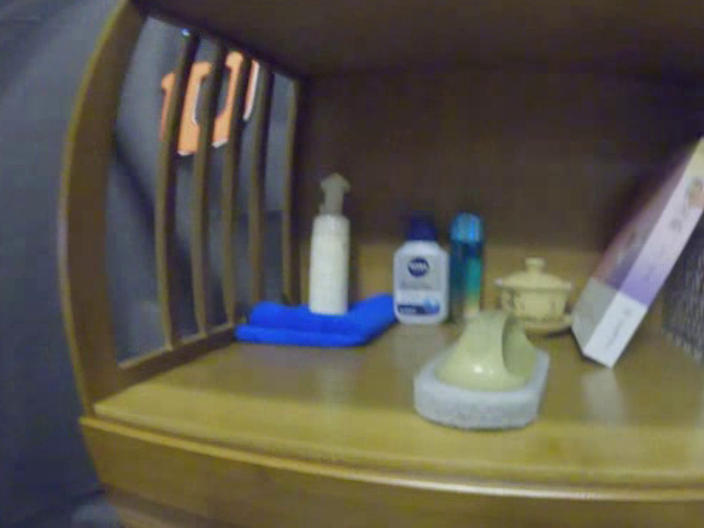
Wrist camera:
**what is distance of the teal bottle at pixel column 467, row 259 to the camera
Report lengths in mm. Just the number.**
486

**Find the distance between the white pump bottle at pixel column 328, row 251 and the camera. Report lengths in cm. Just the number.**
52.8

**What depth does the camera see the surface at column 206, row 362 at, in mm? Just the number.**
385

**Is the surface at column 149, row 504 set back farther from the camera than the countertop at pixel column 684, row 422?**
yes

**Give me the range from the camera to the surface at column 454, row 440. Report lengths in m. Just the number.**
0.212

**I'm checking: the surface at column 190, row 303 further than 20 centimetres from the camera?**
yes

